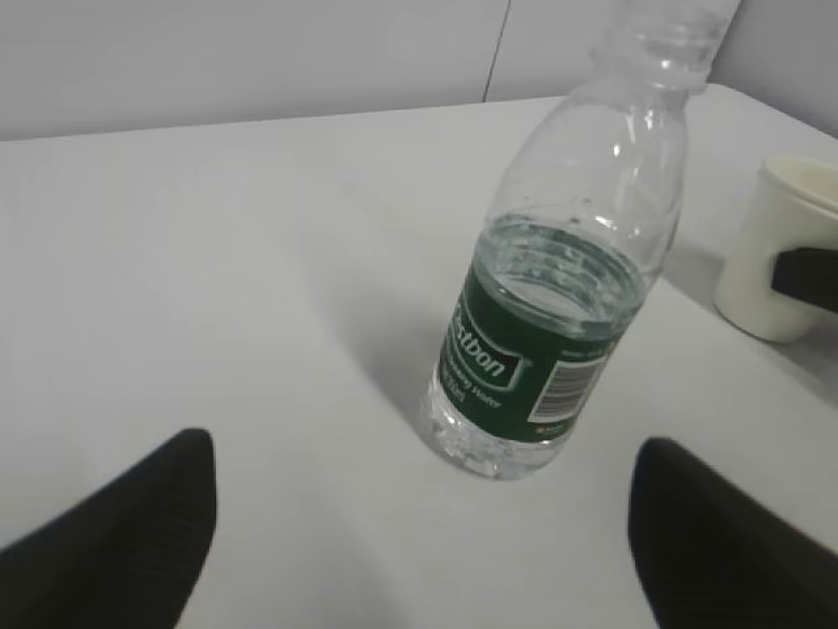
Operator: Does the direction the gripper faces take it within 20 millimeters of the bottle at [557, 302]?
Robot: No.
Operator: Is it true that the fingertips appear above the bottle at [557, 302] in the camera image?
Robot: No.
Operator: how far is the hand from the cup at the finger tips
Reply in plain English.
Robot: From the end effector fingertips to the cup it is 287 millimeters.
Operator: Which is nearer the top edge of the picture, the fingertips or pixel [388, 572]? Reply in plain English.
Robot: The fingertips are closer to the top edge than pixel [388, 572].
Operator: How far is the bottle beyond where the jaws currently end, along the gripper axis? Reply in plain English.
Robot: The remaining forward travel before the fingers are even with the bottle is 86 millimeters.
